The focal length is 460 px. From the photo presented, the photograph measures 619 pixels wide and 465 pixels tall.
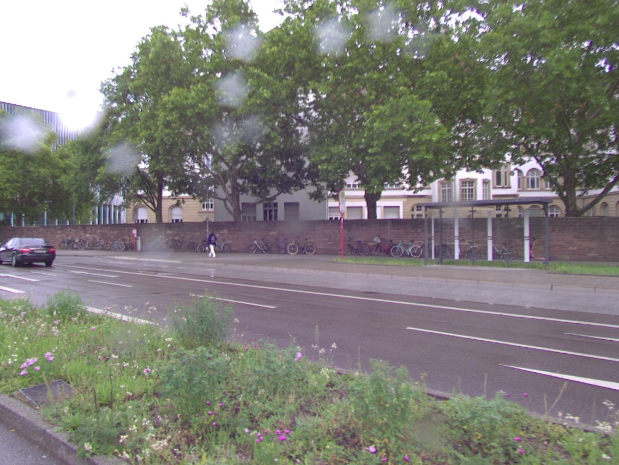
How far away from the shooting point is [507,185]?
57.4 m

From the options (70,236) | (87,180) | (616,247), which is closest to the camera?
(616,247)

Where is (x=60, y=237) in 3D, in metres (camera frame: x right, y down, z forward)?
(-24.07, 0.50, 42.52)

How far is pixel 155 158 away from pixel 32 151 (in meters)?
26.6

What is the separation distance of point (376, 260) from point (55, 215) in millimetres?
47292

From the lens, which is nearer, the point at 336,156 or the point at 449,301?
the point at 449,301

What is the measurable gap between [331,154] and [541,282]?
498 inches

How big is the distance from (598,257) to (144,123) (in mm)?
26906

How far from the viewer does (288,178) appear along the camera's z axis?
36092mm

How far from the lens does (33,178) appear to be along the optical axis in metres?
47.4

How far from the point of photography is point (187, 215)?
56.8m

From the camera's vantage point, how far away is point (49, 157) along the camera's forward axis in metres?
47.6

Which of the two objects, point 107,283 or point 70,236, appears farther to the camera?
point 70,236

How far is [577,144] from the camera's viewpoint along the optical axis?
2621cm

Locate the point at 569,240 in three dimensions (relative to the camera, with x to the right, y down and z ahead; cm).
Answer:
(1351, 38, 2546)

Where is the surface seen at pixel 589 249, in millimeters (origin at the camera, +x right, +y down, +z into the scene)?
(14346, 831, 25180)

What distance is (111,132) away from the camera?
3456 centimetres

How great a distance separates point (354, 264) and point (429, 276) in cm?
575

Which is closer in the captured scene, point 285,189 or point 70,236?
point 285,189

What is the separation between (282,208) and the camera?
4261 cm

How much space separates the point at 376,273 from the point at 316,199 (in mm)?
20622

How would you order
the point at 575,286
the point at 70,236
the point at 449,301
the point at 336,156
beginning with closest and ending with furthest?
1. the point at 449,301
2. the point at 575,286
3. the point at 336,156
4. the point at 70,236

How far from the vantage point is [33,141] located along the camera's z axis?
46267 millimetres
